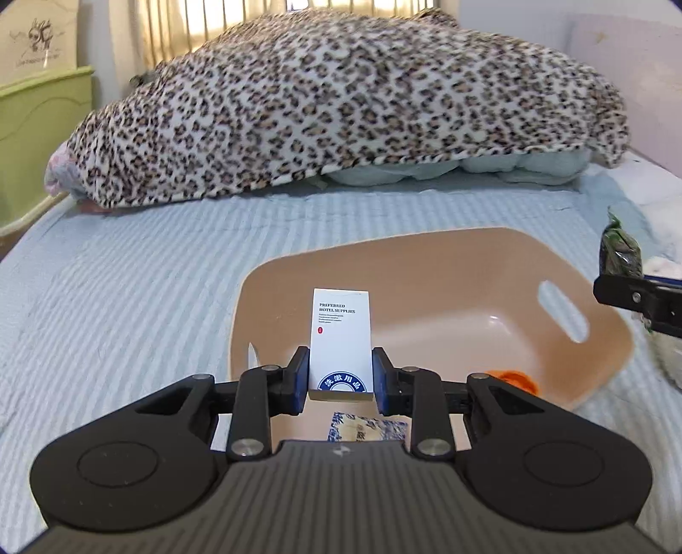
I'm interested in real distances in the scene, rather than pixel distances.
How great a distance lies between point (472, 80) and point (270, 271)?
0.533 meters

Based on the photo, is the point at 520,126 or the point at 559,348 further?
the point at 520,126

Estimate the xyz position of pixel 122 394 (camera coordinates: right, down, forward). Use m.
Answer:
(-0.237, 0.125, 0.269)

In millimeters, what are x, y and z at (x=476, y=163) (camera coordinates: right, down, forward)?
(306, -263, 647)

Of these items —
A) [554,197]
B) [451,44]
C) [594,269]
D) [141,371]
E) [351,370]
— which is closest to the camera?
[351,370]

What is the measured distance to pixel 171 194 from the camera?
23.79 inches

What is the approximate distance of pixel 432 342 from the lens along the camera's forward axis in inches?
12.93

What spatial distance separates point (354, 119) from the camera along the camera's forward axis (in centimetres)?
52.8

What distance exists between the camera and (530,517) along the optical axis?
0.035 meters

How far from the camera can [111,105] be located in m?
0.565

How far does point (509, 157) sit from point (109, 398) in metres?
0.830

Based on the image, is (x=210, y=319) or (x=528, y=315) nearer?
(x=528, y=315)

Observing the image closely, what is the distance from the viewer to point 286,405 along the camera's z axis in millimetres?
96

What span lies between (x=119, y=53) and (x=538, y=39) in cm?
179.7

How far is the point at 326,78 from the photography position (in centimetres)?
49.5

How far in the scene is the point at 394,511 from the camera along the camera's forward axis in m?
0.043

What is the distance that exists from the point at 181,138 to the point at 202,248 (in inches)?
10.48
